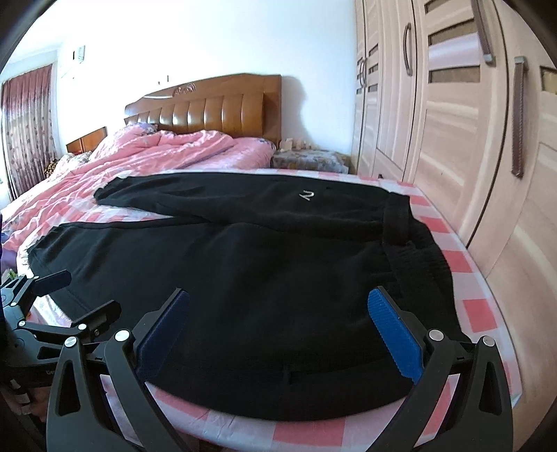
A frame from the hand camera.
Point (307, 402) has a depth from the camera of 5 inches.
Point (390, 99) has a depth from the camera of 27 inches.
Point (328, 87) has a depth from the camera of 57 inches.
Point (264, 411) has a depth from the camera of 5 inches.
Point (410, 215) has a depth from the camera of 13 inches.
